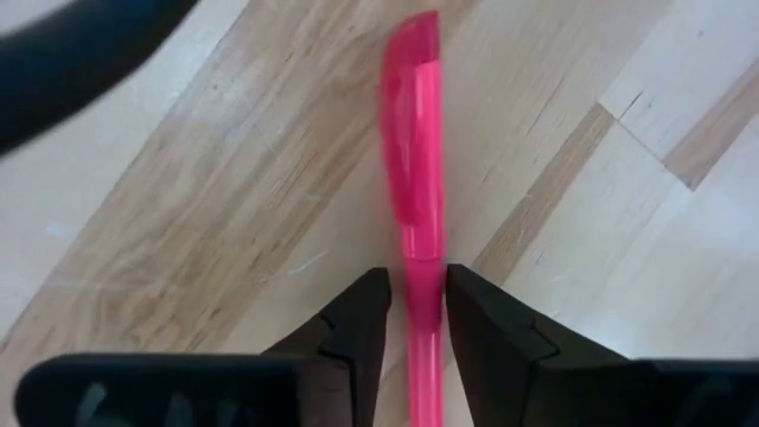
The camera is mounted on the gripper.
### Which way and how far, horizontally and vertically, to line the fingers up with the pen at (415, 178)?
2 millimetres left / 34 millimetres up

